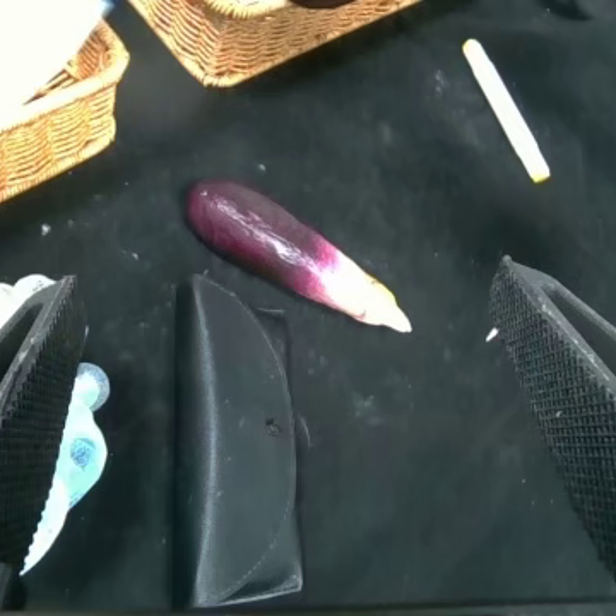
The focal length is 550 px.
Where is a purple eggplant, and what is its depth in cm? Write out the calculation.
Location: (243, 225)
Endpoints: (188, 198), (396, 302)
Span in pixels = sqrt((396 - 188)^2 + (302 - 198)^2) = 233 px
Actual span ≈ 15.3 cm
Depth = focal length * actual span / span in pixels = 550 * 15.3 / 233 = 36.1 cm
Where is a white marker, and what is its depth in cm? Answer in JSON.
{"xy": [495, 91], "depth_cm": 50.8}
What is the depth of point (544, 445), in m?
0.38
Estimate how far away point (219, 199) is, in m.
0.35
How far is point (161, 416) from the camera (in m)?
0.31
